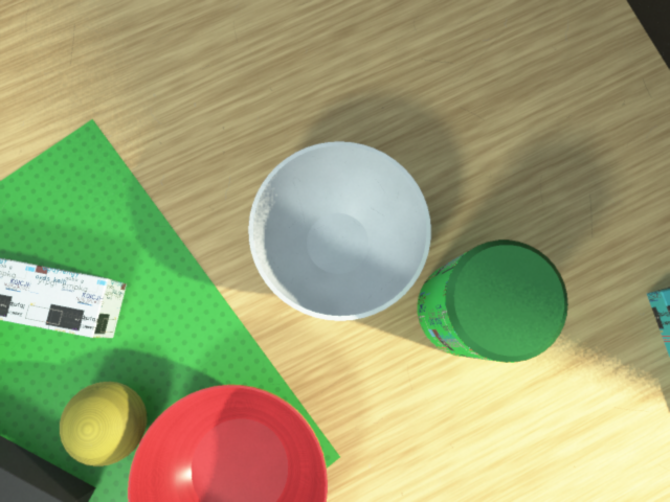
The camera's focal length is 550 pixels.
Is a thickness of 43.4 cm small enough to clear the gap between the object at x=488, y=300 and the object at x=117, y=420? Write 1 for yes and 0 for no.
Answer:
0
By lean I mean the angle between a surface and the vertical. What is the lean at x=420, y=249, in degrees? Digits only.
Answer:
10
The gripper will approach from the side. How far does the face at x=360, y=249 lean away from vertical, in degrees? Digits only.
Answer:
90
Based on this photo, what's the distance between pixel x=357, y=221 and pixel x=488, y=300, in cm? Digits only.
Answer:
14.6
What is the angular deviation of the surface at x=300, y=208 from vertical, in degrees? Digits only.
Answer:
48
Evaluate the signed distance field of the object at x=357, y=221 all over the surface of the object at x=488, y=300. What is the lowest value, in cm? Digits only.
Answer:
1.2
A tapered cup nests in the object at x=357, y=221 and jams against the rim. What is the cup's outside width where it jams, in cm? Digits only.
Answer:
12.0
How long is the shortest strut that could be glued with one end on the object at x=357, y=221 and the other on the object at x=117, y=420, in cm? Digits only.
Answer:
12.3
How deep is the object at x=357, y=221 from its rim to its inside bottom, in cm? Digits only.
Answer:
5.8
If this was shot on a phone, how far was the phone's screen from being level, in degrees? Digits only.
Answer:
9
